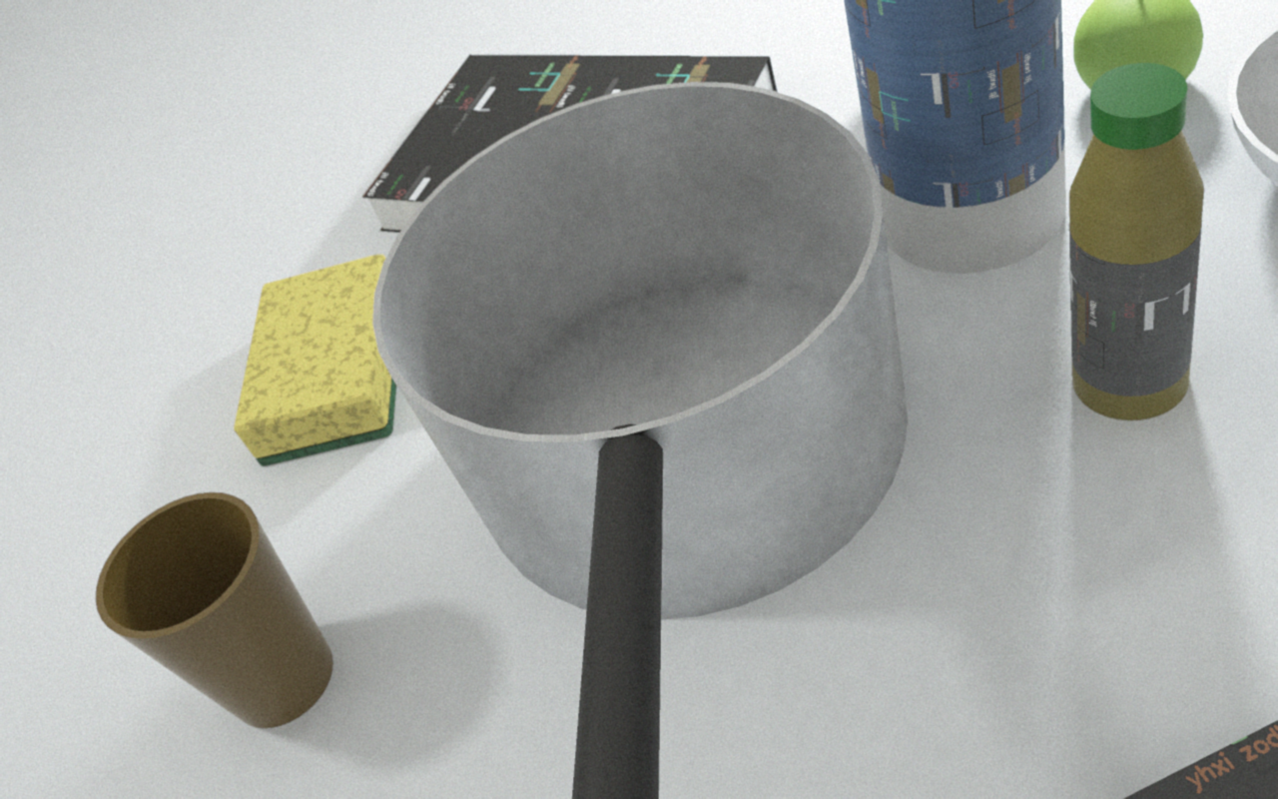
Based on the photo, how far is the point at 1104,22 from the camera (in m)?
0.60

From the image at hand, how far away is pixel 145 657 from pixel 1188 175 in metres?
0.47

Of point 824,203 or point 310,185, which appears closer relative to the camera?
point 824,203

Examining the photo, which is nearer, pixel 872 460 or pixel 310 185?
pixel 872 460

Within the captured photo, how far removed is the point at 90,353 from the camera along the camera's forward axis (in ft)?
2.38

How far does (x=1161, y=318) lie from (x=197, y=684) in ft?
1.27

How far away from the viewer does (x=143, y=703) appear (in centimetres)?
54.2

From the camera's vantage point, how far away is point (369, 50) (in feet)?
2.88

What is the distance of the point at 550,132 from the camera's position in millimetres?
557

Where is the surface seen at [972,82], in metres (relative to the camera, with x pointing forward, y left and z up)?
(0.510, -0.135, 0.128)

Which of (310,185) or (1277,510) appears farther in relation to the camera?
(310,185)

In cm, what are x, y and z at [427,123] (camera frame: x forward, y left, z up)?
(74.6, 12.4, 16.2)

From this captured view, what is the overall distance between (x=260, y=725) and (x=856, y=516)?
25.5 centimetres

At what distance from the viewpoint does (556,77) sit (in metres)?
0.74

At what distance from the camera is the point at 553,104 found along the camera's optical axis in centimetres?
72.4

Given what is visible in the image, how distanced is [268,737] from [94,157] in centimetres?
52.7

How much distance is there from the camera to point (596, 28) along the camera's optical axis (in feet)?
2.69

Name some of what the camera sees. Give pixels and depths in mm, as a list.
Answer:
- sponge (316, 367): 616 mm
- cup (237, 635): 465 mm
